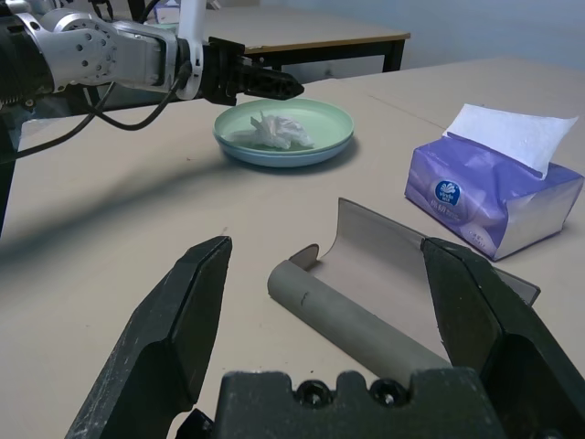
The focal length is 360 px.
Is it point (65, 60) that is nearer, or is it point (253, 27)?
point (65, 60)

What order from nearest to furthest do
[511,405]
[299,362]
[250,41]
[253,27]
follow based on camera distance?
1. [511,405]
2. [299,362]
3. [250,41]
4. [253,27]

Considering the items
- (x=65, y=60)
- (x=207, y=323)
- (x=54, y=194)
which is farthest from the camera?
(x=54, y=194)

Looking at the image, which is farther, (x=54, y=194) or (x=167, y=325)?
(x=54, y=194)

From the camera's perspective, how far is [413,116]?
602 mm

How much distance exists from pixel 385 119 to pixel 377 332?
44.9cm

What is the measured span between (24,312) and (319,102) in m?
0.449

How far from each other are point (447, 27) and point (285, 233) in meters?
1.694

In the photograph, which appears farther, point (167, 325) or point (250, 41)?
point (250, 41)

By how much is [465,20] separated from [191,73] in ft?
5.297

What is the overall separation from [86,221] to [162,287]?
29.5cm

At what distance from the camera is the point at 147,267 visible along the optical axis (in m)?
0.291

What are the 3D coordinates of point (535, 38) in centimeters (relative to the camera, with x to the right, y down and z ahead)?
(90.2, -66.0, 131.2)

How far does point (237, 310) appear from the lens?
258 mm

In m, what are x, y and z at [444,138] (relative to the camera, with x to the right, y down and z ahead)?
(0.157, -0.081, 0.363)

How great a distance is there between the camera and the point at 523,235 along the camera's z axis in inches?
12.13

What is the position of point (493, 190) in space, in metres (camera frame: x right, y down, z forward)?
(0.172, -0.023, 0.302)

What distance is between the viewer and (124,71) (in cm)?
31.2

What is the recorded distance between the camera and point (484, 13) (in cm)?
144.3

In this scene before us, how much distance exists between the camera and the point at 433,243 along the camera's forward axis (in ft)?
0.368

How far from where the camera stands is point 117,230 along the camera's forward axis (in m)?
0.329

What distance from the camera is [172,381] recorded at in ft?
0.268

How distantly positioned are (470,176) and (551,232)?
0.322ft
